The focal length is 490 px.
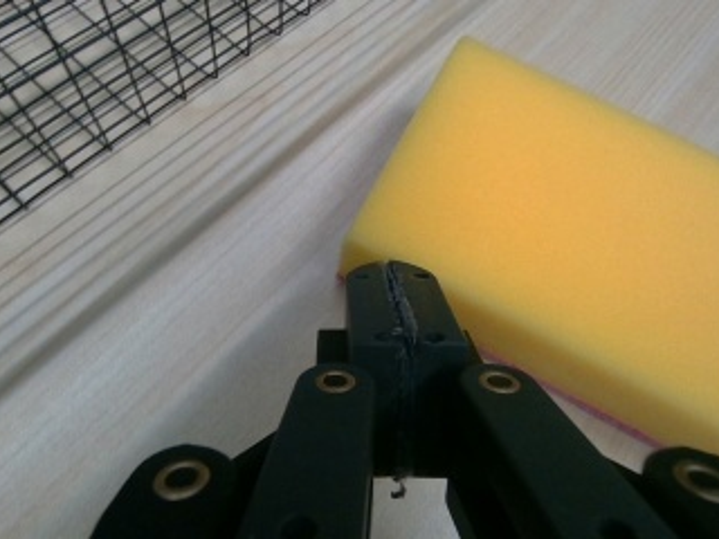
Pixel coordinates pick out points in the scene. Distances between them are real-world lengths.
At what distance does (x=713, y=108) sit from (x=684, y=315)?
0.106 m

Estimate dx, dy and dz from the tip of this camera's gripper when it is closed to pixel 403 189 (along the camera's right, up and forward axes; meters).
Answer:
(0.004, 0.026, 0.007)

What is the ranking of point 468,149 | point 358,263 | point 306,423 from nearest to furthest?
point 306,423, point 358,263, point 468,149

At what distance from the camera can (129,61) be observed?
15.0 cm

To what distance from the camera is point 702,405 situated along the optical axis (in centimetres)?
10.8

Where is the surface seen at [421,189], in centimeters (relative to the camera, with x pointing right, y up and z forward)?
(1.5, 2.0, 12.0)

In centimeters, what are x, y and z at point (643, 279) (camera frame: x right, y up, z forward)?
(6.7, -0.2, 11.8)

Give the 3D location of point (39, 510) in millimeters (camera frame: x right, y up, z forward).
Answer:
(-71, -54, 105)

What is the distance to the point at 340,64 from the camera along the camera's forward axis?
0.162 metres

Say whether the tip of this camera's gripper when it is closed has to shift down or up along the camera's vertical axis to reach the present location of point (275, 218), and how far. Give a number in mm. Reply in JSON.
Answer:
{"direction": "up", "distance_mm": 21}

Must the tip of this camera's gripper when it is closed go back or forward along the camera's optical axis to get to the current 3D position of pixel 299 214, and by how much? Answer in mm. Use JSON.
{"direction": "forward", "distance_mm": 27}

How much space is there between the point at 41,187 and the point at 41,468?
7.4 cm

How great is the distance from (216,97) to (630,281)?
12.7 cm

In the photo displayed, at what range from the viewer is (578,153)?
0.424 feet

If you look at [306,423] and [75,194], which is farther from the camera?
[75,194]

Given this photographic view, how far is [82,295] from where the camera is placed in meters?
0.122

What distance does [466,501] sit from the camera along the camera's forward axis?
7.1 cm

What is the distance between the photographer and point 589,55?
179 mm

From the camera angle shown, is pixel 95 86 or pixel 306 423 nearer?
pixel 306 423

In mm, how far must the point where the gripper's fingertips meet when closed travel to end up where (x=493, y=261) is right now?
26

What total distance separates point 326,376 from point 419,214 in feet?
0.183

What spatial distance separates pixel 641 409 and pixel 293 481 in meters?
0.099

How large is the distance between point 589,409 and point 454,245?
0.193ft

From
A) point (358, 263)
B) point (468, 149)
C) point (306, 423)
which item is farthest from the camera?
point (468, 149)

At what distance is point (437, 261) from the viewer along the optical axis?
4.29 inches

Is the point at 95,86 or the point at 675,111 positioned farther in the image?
the point at 675,111

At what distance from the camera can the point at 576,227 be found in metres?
0.121
